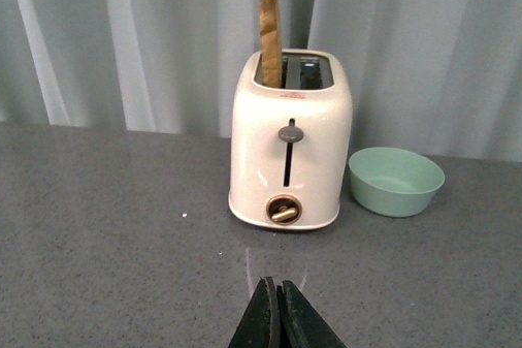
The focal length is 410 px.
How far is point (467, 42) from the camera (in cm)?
57.6
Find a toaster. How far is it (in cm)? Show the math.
Pixel: (292, 128)
Edges: (233, 134), (348, 144)
Apparent size = sqrt((348 - 233)**2 + (144 - 134)**2) = 115 px
Physical size ~ 12.0 cm
Distance from the camera = focal length * physical size / apparent size = 410 * 12.0 / 115 = 42.8 cm
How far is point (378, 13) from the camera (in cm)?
58.1
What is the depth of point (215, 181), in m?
0.60
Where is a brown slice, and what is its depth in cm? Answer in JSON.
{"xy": [269, 10], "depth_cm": 43.4}
